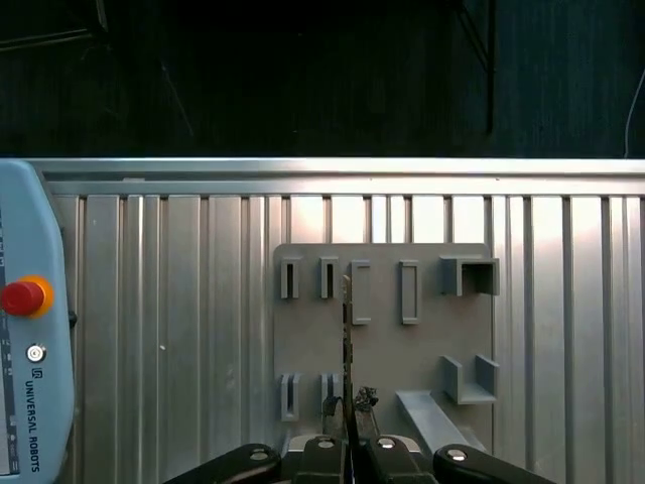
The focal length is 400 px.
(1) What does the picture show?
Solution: A robot gripper reaches over a grey plate with raised slots and holders on a ridged metal table, with a light blue Universal Robots pendant at the left.
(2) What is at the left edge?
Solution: It is a light blue Universal Robots teach pendant with a red button.
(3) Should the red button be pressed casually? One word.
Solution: No
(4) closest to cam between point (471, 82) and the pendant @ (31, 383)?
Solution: the pendant @ (31, 383)
